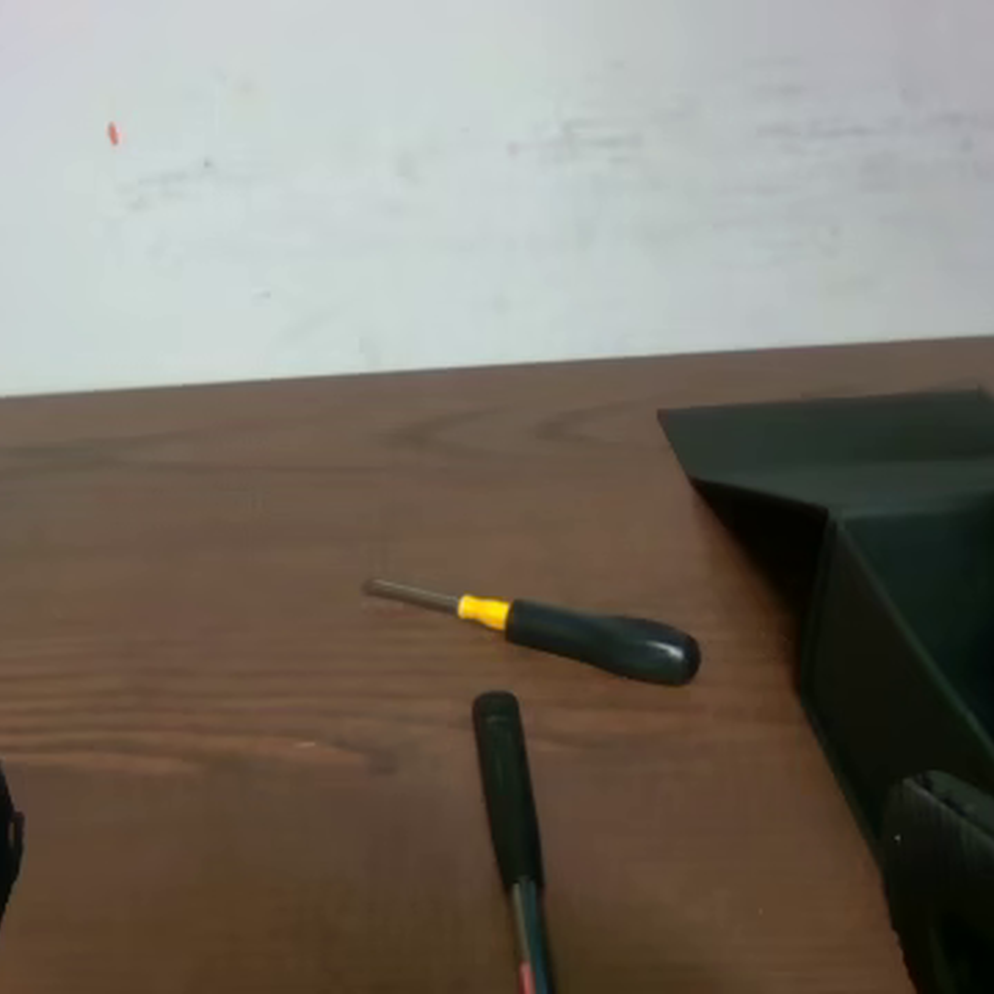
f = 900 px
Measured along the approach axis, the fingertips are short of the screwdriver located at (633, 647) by 21.4 cm.
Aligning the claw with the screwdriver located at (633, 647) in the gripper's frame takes 6.9 cm to the right and 13.1 cm down.
